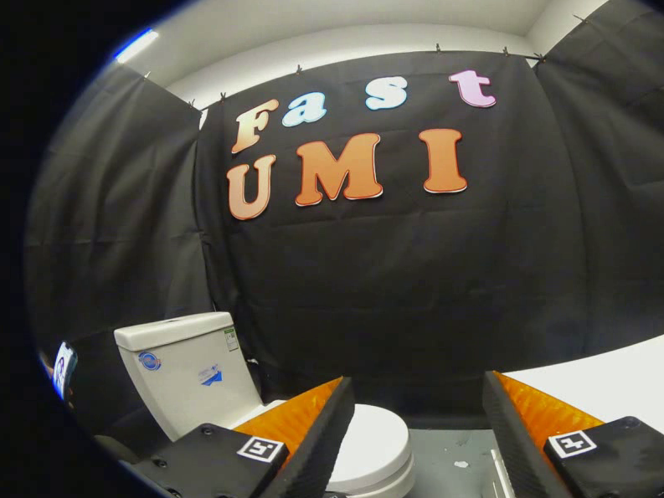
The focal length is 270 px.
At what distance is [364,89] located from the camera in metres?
1.144

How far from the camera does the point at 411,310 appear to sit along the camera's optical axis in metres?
1.007

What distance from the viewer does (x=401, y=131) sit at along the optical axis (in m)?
1.055

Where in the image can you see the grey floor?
(454,481)

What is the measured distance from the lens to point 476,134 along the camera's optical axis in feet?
3.063

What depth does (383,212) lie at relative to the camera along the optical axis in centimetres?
107.1

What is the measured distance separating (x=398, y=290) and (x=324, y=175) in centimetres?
64.8

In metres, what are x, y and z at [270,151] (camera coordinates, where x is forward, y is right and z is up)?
(1.323, -0.348, 0.565)

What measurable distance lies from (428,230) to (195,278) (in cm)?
121.6

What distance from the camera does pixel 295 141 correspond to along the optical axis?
1.261 m

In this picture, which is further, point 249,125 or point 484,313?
point 249,125

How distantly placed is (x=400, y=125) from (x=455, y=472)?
1497mm

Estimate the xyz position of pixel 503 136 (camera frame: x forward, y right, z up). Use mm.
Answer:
(884, 656, 563)

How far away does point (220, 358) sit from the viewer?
2.046 feet

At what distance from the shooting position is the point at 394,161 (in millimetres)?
1062

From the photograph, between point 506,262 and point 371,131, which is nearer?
point 506,262

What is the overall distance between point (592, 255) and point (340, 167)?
1128mm

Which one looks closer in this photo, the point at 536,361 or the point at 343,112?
the point at 536,361

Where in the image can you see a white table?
(646, 377)
